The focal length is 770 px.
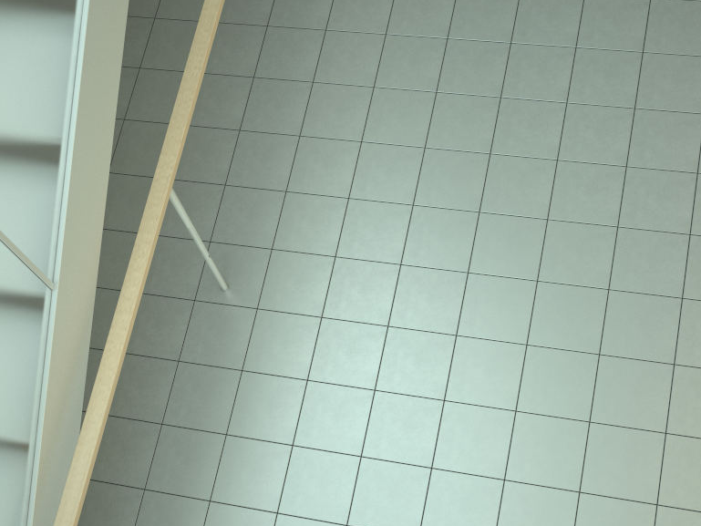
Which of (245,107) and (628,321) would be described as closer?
(628,321)

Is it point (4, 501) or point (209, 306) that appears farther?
point (209, 306)

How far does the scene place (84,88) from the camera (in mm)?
2812

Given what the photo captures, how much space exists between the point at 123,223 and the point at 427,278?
159 cm

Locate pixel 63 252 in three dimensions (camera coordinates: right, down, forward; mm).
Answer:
(-957, -30, 2700)

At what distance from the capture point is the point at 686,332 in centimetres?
351

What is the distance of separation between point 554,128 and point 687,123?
0.62 meters

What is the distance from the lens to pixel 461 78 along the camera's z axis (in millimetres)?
4337

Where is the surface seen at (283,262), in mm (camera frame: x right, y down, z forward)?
(-326, 3, 3952)

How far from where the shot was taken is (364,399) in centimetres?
354

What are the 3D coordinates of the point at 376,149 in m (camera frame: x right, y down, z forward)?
(0.13, -0.54, 4.20)

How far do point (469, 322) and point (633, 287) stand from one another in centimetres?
76

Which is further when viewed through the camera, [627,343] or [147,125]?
[147,125]

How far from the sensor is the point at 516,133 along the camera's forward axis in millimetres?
4136

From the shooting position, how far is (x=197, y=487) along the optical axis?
11.2 feet

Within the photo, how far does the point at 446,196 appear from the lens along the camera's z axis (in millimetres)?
4013

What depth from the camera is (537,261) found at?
3.78m

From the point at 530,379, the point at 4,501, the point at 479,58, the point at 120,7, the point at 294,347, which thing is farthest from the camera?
the point at 479,58

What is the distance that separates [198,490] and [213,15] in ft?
6.48

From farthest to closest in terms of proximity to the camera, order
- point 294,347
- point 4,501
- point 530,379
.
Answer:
point 294,347
point 530,379
point 4,501

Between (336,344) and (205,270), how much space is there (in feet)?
2.58

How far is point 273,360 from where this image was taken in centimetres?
370

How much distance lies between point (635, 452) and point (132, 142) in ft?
9.80
